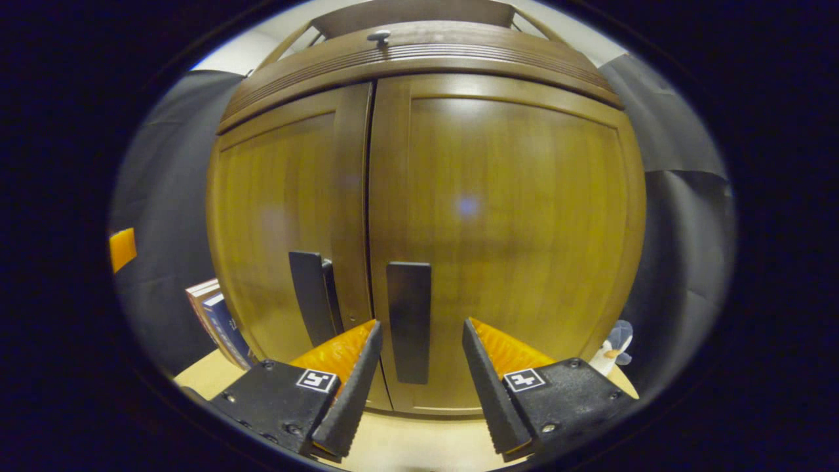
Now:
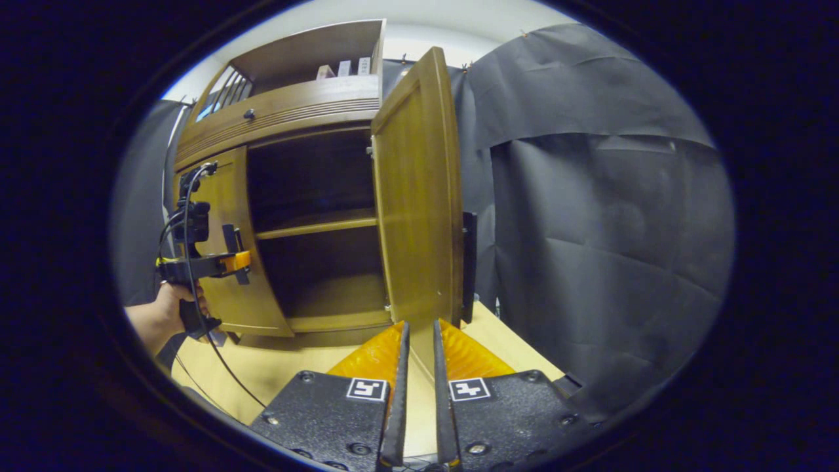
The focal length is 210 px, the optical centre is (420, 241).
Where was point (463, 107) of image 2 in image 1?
hidden
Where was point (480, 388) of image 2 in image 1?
on the gripper
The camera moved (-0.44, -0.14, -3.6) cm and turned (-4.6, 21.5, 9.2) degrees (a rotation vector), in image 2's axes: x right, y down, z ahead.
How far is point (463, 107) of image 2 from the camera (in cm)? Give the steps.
In image 1: hidden, so can't triangulate
Depth by eye ≈ 101.0 cm
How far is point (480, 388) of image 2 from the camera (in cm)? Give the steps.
In image 1: it moves with the camera, so can't triangulate
Depth by eye ≈ 5.7 cm
